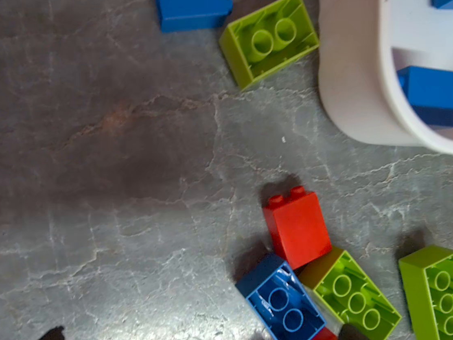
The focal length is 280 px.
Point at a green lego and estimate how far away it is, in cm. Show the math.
Position in the image: (268, 38)
Edges: (227, 61), (310, 21)
Apparent size = √((310 − 227)² + (61 − 21)²) = 92 px
True size ≈ 5.3 cm
Distance = focal length × true size / apparent size = 280 × 5.3 / 92 = 16.1 cm
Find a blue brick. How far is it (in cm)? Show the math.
Position in the image: (270, 287)
Edges: (261, 319), (304, 289)
Apparent size = √((304 − 261)² + (319 − 289)²) = 52 px
True size ≈ 3.2 cm
Distance = focal length × true size / apparent size = 280 × 3.2 / 52 = 17.2 cm
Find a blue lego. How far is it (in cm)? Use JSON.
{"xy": [194, 4], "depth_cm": 15.4}
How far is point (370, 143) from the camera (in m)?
0.18
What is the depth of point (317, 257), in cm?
17.6
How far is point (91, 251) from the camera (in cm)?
16.1
